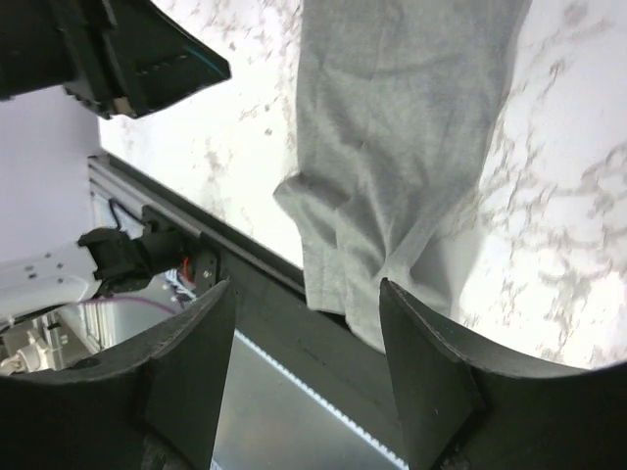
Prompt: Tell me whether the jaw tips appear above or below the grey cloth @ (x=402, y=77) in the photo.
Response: Below.

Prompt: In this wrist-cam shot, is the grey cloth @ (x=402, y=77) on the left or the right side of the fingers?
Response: Right.

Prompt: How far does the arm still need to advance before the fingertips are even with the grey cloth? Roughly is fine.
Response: 0.22 meters.

